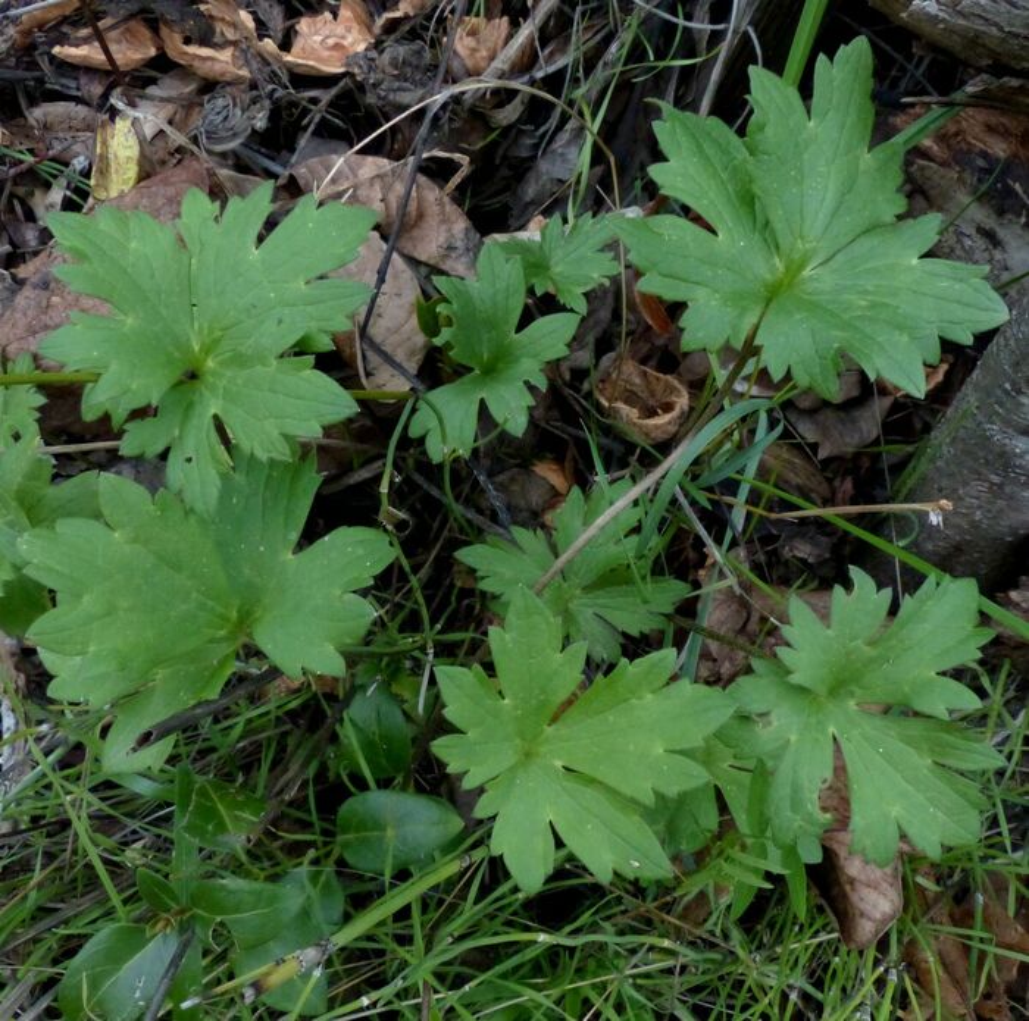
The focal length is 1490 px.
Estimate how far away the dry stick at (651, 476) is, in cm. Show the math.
Edges: (757, 332), (537, 591)
Real size: about 7.8 cm
Apparent size = sqrt((757 - 537)^2 + (591 - 332)^2) = 340 px
Depth = focal length * real size / apparent size = 1490 * 7.8 / 340 = 34.2 cm
